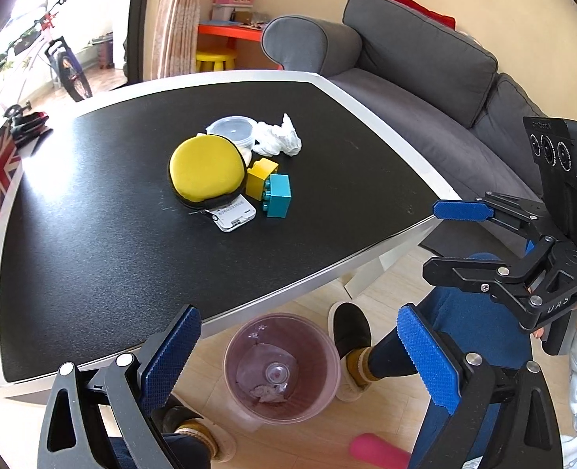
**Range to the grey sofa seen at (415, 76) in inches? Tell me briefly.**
About 32.7 inches.

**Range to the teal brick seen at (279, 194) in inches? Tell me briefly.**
About 8.7 inches.

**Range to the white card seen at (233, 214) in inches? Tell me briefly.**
About 8.9 inches.

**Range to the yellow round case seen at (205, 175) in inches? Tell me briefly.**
About 8.0 inches.

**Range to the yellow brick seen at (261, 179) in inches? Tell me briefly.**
About 9.1 inches.

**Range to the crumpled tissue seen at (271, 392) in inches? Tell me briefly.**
About 19.4 inches.

